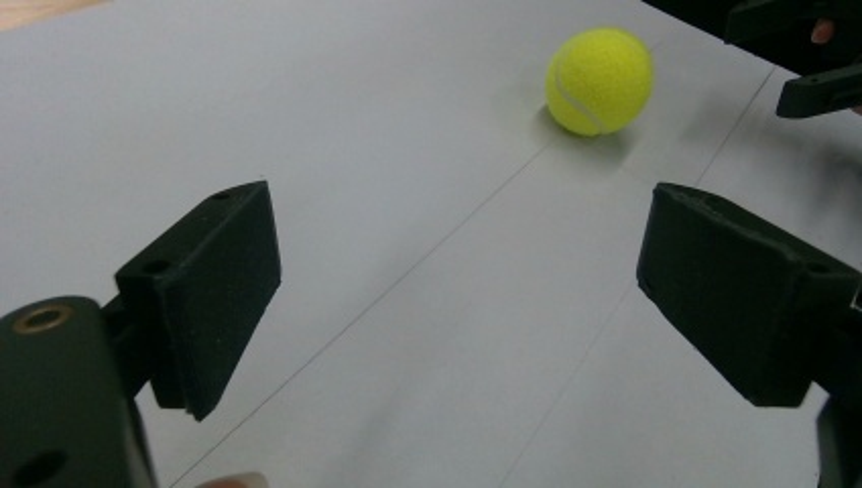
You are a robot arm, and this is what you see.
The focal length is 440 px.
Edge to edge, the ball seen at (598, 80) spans 6.3 centimetres.
